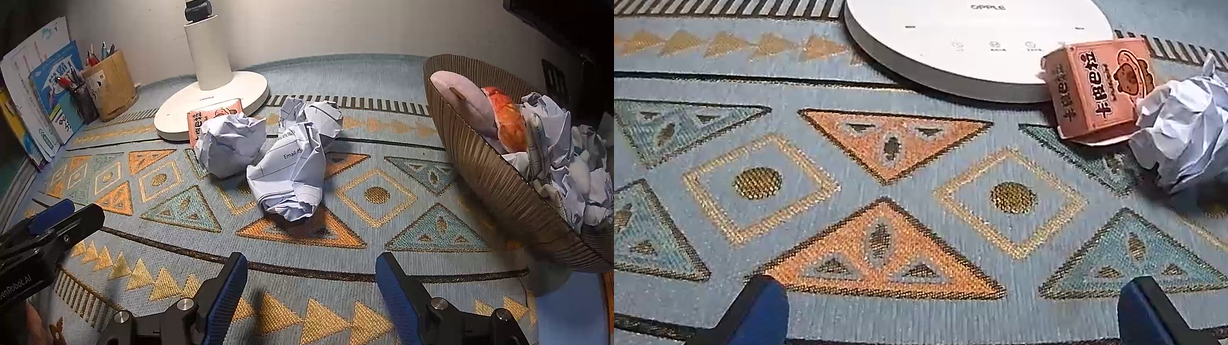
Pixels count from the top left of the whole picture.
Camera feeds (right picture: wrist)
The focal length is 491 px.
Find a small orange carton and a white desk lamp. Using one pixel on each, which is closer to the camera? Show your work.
Small orange carton: at (1102, 93), depth ≈ 21.2 cm
White desk lamp: at (978, 16), depth ≈ 26.1 cm
Comparison: 21.2 < 26.1
Closer to the camera: small orange carton
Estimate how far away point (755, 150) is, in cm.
19.1
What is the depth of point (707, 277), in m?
0.146
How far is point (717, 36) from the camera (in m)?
0.244
